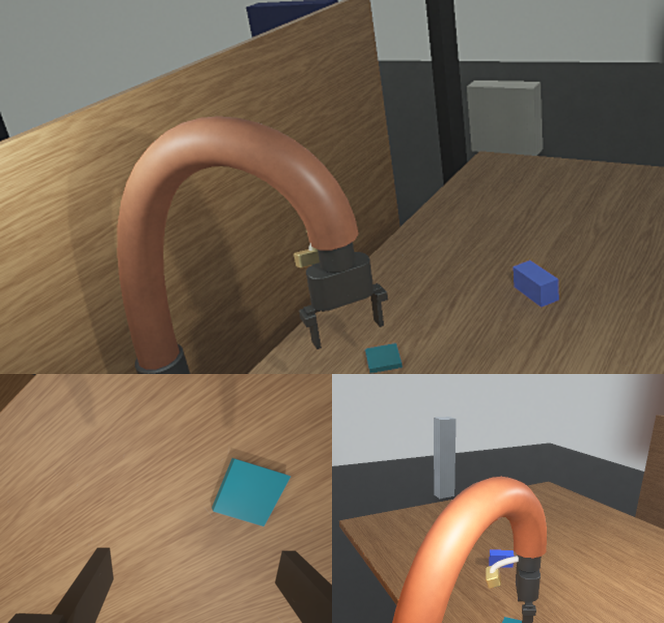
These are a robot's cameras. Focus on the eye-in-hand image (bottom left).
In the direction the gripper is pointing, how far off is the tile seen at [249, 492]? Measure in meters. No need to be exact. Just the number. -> 0.08
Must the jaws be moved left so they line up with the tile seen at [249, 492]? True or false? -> False.
